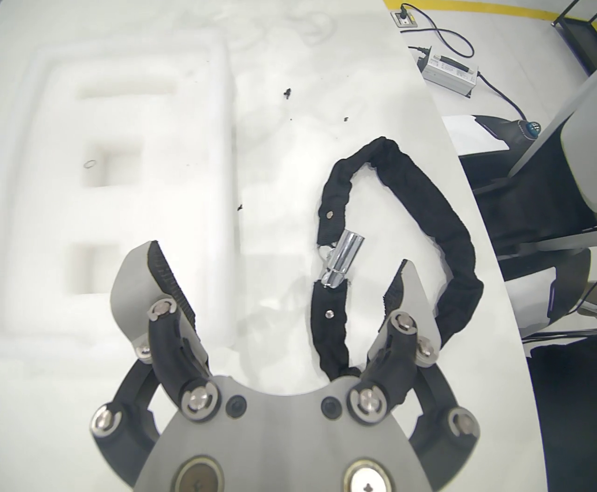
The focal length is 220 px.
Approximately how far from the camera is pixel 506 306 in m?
0.22

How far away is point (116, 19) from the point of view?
0.855ft

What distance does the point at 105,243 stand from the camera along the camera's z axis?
17.3 cm

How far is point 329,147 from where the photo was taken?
0.24m

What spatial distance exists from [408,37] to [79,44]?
1.53 meters

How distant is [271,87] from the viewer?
257mm

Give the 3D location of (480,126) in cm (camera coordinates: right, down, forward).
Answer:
(52.8, -33.6, 56.8)

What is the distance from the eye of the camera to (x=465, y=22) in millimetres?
1154

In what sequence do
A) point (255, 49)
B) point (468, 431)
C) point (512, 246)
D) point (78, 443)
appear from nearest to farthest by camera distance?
1. point (468, 431)
2. point (78, 443)
3. point (255, 49)
4. point (512, 246)

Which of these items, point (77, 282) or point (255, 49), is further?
point (255, 49)

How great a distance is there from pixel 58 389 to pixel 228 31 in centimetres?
43.1

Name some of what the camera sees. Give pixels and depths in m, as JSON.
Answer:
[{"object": "cylinder", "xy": [343, 259], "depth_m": 0.178}, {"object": "grey power adapter", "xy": [450, 74], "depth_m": 0.964}]

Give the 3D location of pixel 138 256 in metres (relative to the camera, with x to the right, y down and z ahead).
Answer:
(-0.064, 0.003, 0.096)

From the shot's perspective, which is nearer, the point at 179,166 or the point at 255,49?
the point at 179,166

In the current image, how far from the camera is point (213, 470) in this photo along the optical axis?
4.7 centimetres

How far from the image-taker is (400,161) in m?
0.22

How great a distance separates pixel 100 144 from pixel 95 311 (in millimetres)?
148

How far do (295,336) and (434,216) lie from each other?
0.17 m
